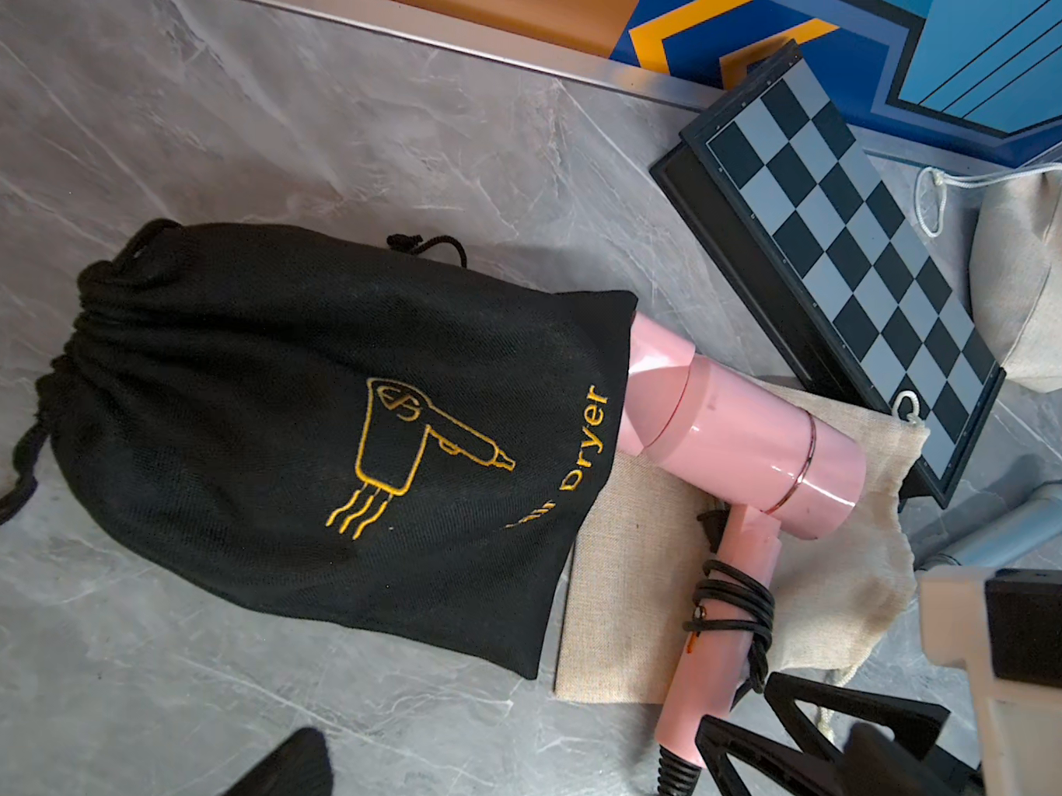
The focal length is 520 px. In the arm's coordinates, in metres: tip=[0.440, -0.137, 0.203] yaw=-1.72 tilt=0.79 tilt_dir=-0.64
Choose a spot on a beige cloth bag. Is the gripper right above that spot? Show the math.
Beige cloth bag: at (845, 577)
Going straight down, the gripper lands at: (431, 644)
Offset right in the image ≈ 0.276 m
Offset up in the image ≈ 0.027 m
Image right, in the arm's axes = (cos(yaw), sin(yaw)) = (cos(-1.72), sin(-1.72)) = (-0.149, -0.989)
Image up, in the arm's axes = (-sin(yaw), cos(yaw)) = (0.989, -0.149)
Move = offset right × image right + offset up × image up = 0.276 × (-0.149, -0.989) + 0.027 × (0.989, -0.149) = (-0.014, -0.277) m
Target = tip + move = (0.440, -0.137) + (-0.014, -0.277) = (0.426, -0.414) m
Length of the move = √((-0.014)² + (-0.277)²) = 0.277 m
Lined up (within 0.02 m)? 0.277 ≥ 0.02, so no
